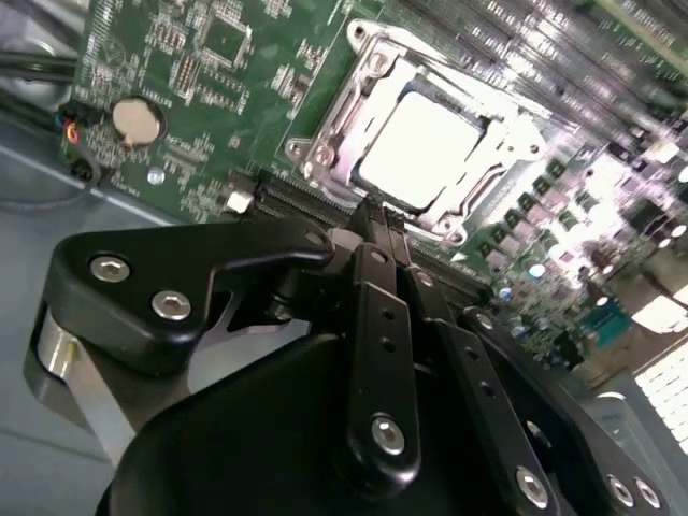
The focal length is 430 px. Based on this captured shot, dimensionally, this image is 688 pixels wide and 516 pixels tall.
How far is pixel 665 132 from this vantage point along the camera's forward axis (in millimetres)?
175

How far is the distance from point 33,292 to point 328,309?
0.112 m

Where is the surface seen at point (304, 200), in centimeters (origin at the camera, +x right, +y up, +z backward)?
(-1.8, 2.7, -20.9)

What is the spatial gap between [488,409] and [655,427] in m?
0.190

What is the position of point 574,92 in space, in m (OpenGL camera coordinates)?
(0.098, 0.069, -0.179)

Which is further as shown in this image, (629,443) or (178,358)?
(629,443)

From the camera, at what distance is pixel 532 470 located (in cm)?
6.8

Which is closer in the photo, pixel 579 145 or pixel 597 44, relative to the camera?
pixel 597 44

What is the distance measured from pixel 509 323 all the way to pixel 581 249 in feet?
0.190

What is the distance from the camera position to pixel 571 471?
0.273 ft

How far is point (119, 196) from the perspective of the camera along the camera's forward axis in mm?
208

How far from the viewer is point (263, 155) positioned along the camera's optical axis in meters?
0.198

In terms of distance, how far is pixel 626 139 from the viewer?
18.6 centimetres

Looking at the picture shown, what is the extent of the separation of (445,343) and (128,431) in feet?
0.206

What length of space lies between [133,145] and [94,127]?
0.021 meters

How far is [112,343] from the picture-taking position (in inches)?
2.70

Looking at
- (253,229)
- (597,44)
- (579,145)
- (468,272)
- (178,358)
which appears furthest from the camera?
(468,272)

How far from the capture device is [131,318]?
0.218ft

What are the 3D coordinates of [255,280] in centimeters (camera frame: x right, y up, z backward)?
(-2.0, -0.6, -9.9)

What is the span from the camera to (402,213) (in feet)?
0.685

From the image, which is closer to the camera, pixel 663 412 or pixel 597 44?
pixel 597 44

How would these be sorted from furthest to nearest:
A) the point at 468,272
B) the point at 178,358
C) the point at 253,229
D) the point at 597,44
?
the point at 468,272
the point at 597,44
the point at 253,229
the point at 178,358
